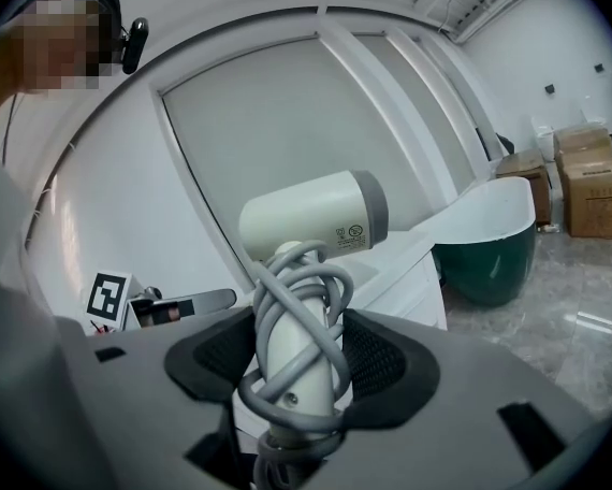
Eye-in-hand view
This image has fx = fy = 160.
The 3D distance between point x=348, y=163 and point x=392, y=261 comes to 85.3 centimeters.
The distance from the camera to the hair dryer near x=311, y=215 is 10.8 centimeters.
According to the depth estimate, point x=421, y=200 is 119.7 centimeters from the camera.
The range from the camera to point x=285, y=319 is 7.9 centimeters.
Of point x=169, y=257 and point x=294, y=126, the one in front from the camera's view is point x=169, y=257.
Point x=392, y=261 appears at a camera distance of 48.2 centimeters.
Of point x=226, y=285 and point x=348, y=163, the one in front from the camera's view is point x=226, y=285.
